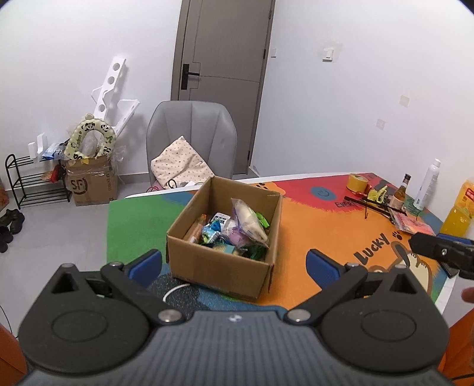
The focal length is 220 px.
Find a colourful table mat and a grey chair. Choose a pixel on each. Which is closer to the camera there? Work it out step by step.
Colourful table mat: at (320, 235), depth ≈ 50.8 cm
Grey chair: at (193, 139), depth ≈ 114.6 cm
Comparison: 50.8 < 114.6
Closer: colourful table mat
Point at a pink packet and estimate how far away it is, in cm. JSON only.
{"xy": [415, 226], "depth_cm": 55.4}
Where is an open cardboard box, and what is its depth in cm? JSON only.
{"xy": [218, 269], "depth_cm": 29.9}
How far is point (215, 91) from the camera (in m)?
1.861
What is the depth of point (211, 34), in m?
1.538
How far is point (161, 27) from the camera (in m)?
1.347
